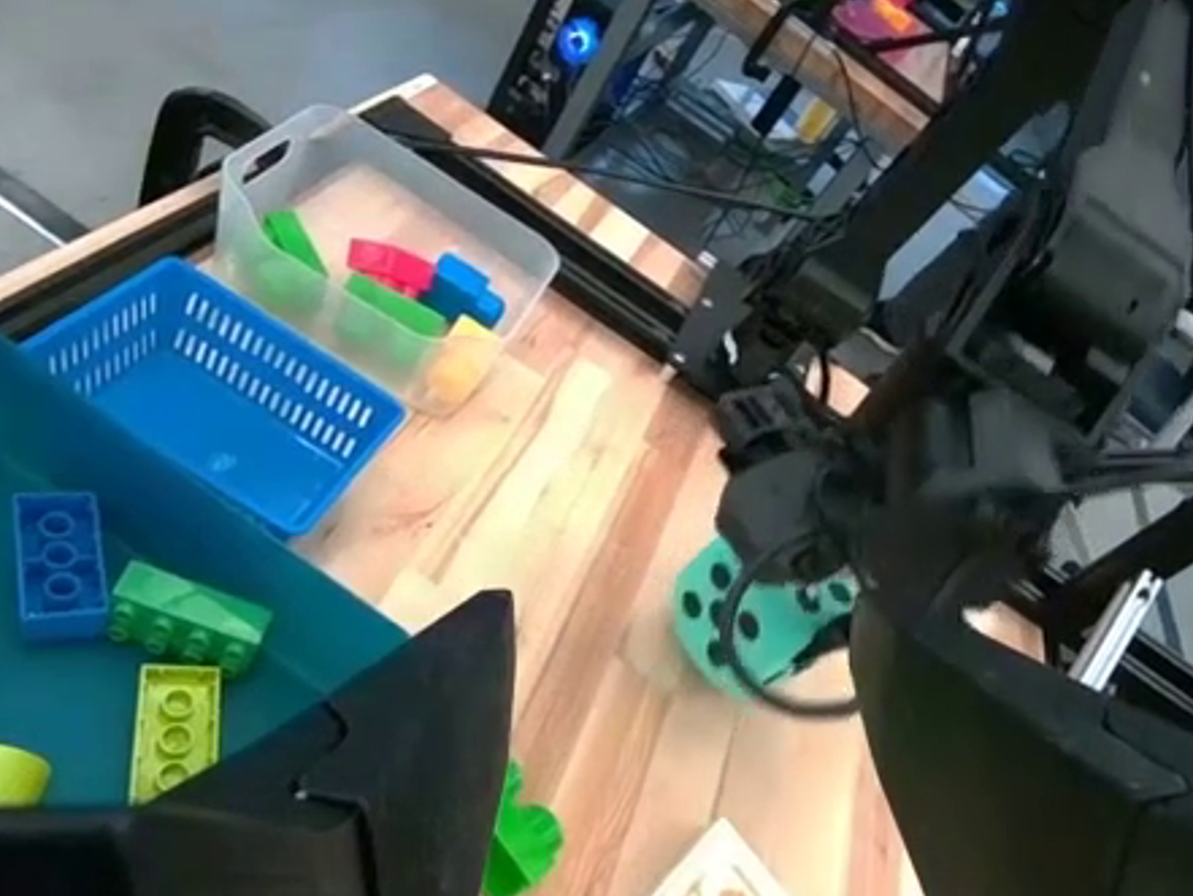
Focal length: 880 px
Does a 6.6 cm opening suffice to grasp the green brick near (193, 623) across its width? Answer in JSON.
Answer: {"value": true}
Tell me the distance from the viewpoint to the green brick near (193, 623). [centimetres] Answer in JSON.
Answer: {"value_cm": 37.6}
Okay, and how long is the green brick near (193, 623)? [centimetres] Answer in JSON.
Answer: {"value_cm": 6.3}
